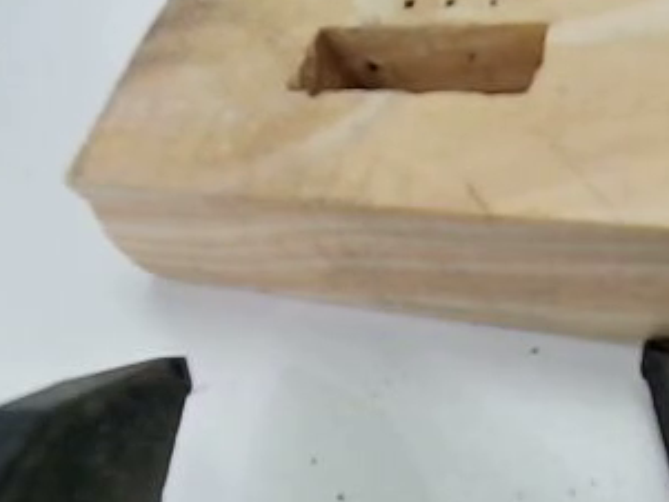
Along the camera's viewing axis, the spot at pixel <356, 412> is 10.7 cm out.
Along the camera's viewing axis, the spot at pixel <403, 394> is 10.5 cm out.
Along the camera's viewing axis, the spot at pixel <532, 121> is 9.2 cm out.
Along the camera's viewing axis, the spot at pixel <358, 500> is 9.8 cm out.
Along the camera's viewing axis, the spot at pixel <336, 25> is 11.5 cm out.
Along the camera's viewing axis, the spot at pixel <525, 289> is 9.7 cm out.
